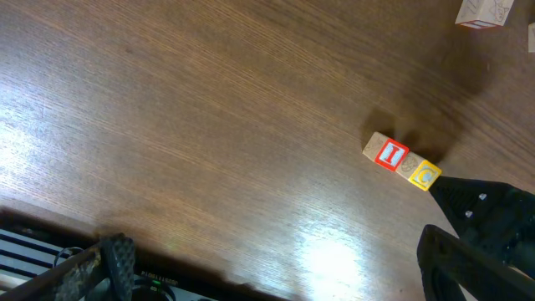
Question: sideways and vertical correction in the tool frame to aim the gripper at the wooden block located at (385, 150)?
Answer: It's 128 millimeters to the right and 56 millimeters down in the gripper's frame.

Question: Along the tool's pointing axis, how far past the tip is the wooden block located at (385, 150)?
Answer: I'd say 193 millimeters.

